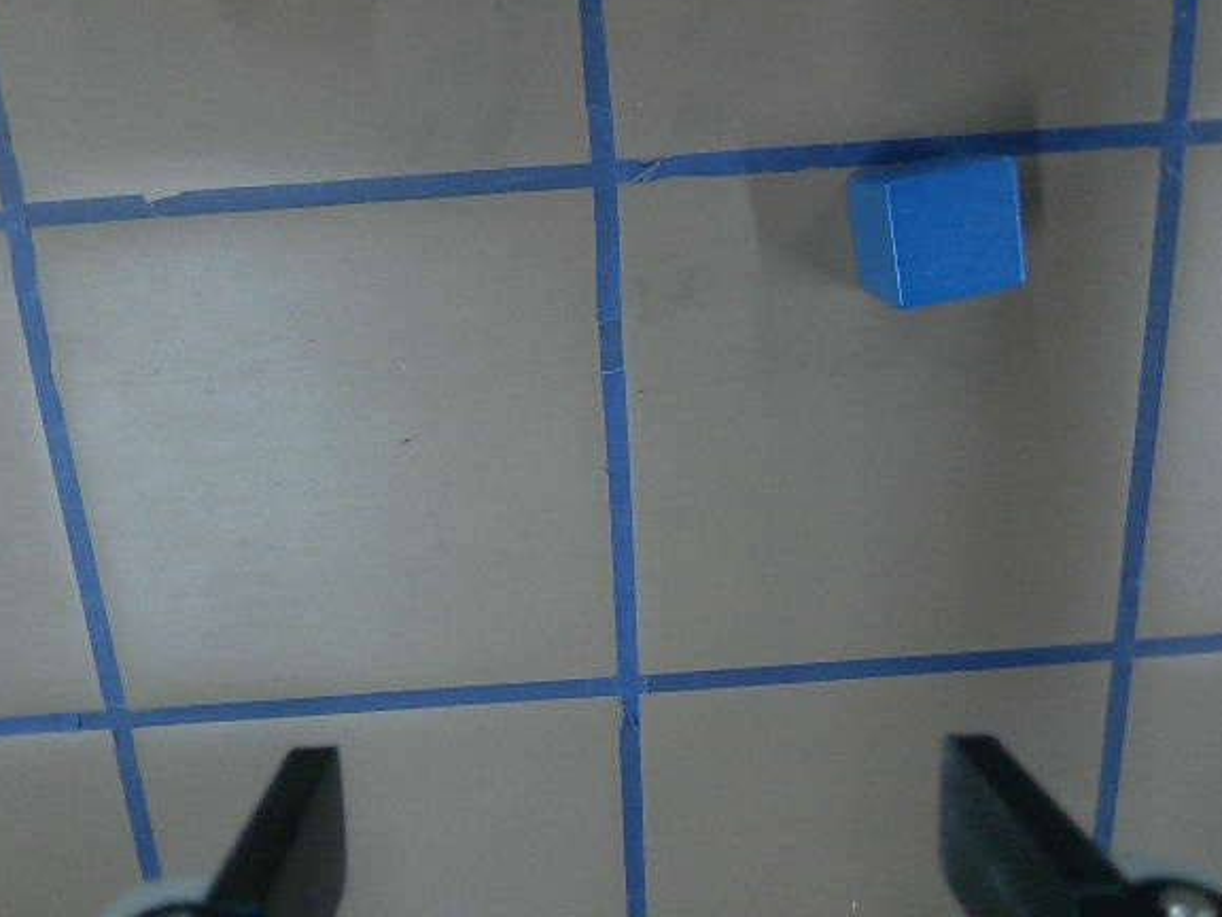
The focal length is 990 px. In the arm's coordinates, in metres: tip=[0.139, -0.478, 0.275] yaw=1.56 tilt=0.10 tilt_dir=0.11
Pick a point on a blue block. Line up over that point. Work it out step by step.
Blue block: at (936, 232)
Going straight down, the gripper lands at: (582, 409)
Gap right in the picture ≈ 0.131 m
Gap up in the picture ≈ 0.075 m
Picture right, in the arm's axes = (cos(yaw), sin(yaw)) = (cos(1.56), sin(1.56)) = (0.011, 1.000)
Picture up, in the arm's axes = (-sin(yaw), cos(yaw)) = (-1.000, 0.011)
Move = gap right × picture right + gap up × picture up = 0.131 × (0.011, 1.000) + 0.075 × (-1.000, 0.011) = (-0.074, 0.132) m
Goal = tip + move = (0.139, -0.478) + (-0.074, 0.132) = (0.065, -0.346) m
Distance to move = √((-0.074)² + 0.132²) = 0.151 m
Lined up before the move (within 0.02 m)? 0.151 ≥ 0.02, so no
